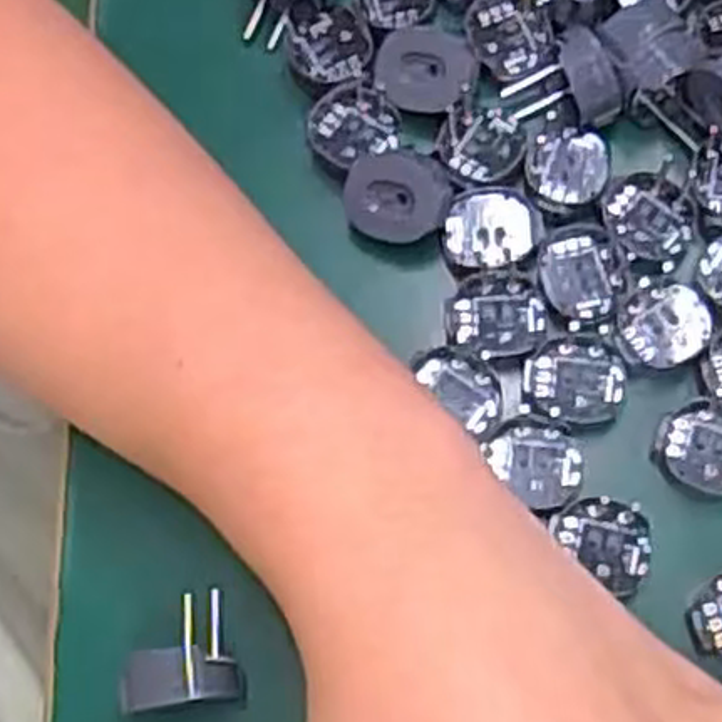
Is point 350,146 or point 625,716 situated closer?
point 625,716

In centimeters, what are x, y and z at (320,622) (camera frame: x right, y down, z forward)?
(-0.8, 5.6, 26.2)

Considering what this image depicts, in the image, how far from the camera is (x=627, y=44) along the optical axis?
335 millimetres

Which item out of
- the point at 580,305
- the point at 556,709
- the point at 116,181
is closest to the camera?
the point at 556,709

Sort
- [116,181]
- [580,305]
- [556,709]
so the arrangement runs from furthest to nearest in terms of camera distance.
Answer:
[580,305] → [116,181] → [556,709]

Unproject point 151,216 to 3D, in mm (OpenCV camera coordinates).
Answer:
(-50, -35, 293)

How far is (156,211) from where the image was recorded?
0.294 meters

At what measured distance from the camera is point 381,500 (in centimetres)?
26.2

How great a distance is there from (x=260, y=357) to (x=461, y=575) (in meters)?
0.067

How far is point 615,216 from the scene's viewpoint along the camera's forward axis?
0.334 m

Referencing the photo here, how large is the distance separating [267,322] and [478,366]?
7.3 cm

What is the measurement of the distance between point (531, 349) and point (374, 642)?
104mm

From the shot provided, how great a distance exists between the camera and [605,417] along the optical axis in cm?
32.4

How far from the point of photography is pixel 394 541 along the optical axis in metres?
0.261

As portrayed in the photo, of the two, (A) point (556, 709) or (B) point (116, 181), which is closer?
(A) point (556, 709)

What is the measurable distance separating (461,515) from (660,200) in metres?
0.124

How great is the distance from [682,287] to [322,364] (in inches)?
4.48

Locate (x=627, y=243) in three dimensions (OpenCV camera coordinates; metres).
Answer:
(0.077, -0.034, 0.333)

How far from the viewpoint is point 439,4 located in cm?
36.0

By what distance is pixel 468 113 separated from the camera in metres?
0.349

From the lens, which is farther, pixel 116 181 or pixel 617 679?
pixel 116 181

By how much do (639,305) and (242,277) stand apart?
0.375ft

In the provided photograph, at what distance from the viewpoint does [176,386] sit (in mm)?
279
